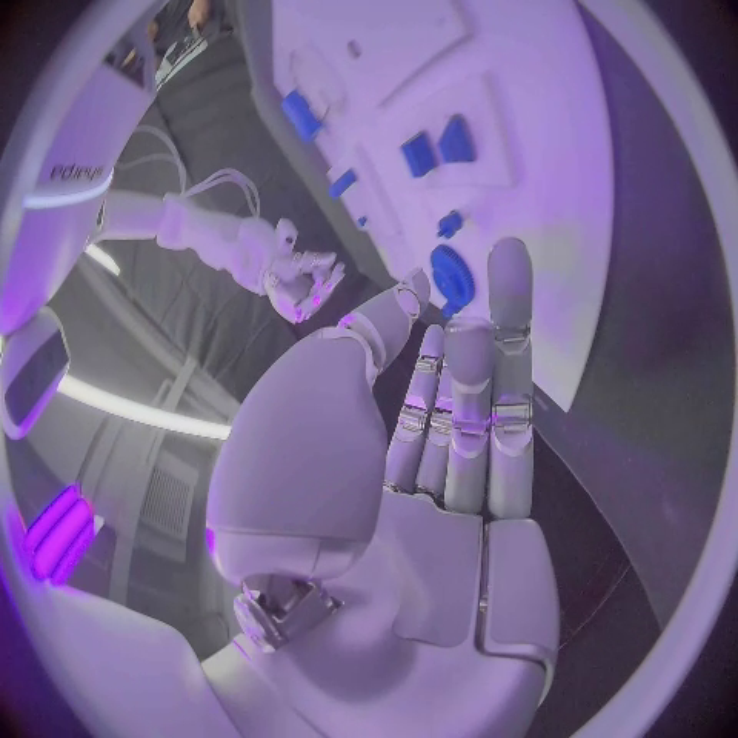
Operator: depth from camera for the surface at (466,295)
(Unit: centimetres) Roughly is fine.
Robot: 19
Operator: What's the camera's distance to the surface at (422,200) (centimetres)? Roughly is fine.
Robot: 17
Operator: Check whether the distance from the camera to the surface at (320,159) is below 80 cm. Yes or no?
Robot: Yes
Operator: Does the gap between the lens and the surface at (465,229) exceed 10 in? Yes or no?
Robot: No
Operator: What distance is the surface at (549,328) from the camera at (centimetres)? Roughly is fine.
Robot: 12
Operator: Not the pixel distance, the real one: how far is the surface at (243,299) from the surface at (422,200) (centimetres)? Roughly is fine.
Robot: 128
